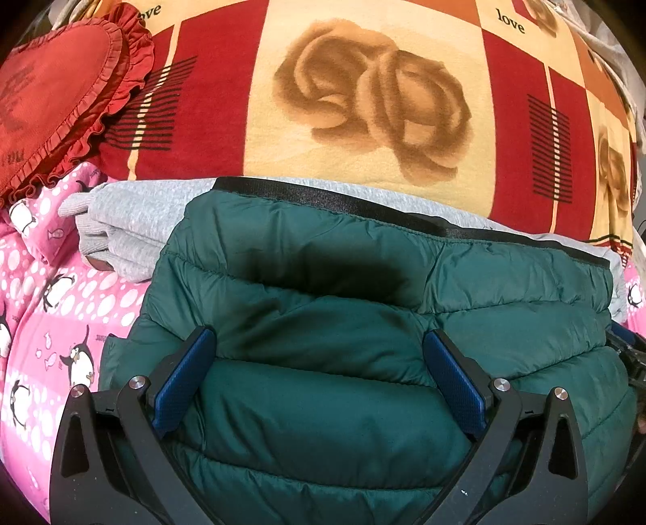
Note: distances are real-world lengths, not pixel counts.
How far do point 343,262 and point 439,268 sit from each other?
0.055 metres

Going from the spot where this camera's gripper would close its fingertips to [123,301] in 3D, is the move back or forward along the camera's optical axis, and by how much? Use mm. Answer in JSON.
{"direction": "forward", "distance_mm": 30}

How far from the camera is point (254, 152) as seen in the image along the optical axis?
214mm

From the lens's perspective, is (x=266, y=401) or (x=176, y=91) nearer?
(x=266, y=401)

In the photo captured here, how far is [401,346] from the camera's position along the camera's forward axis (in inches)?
4.29

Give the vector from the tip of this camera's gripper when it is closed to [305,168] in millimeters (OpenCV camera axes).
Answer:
(-13, -125, 89)

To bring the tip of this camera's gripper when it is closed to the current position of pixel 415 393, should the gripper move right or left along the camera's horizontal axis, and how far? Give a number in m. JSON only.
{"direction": "right", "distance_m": 0.041}

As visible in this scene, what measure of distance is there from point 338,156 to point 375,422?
21.1 centimetres

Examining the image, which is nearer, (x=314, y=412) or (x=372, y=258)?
(x=314, y=412)

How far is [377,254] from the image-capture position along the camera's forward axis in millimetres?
122

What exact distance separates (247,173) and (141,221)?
0.111 m

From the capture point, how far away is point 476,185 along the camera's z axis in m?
0.223

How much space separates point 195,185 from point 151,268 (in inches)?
3.04

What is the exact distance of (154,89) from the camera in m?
0.194

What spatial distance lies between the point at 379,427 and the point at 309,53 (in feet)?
0.957

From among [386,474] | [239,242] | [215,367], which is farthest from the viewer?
[239,242]

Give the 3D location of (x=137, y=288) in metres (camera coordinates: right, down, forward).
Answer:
(-0.157, 0.021, 0.173)

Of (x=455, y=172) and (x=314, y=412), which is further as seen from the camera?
(x=455, y=172)

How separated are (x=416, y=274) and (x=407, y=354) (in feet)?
0.137

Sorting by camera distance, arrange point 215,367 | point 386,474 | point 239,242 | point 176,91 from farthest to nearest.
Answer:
point 176,91 → point 239,242 → point 215,367 → point 386,474

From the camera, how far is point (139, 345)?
9.4 centimetres

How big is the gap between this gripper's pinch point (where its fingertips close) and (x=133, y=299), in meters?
0.158

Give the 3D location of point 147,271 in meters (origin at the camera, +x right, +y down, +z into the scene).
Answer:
(-0.138, 0.005, 0.165)

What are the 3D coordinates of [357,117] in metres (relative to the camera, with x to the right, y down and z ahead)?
(0.035, -0.139, 0.205)

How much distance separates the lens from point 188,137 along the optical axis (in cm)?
20.5

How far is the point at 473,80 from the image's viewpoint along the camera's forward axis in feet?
0.599

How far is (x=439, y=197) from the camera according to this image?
227 mm
